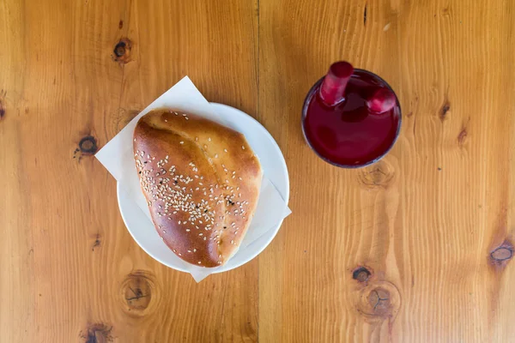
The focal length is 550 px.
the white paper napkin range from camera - 509 mm
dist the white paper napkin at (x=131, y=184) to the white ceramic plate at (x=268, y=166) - 128 mm
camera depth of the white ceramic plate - 507 mm
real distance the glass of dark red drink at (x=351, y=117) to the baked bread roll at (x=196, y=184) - 144 mm
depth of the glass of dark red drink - 469 mm
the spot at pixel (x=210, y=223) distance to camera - 476 mm
